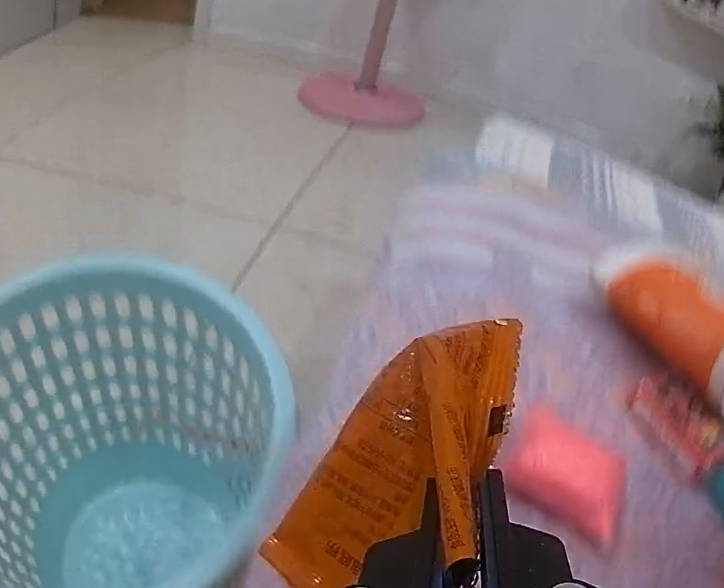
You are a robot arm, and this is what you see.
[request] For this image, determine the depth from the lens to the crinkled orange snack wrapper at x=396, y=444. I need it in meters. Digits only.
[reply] 0.122
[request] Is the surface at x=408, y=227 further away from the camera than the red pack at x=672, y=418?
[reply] Yes
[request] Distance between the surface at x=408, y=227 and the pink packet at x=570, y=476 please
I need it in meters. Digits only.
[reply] 0.222
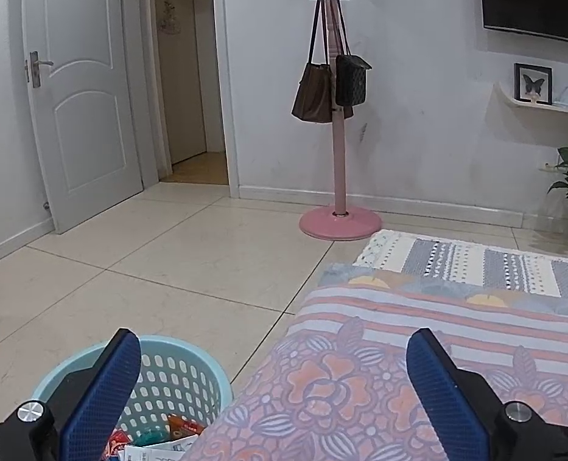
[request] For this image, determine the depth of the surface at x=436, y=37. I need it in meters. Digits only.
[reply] 1.411
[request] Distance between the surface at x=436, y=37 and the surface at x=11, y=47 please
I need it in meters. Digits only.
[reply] 2.093
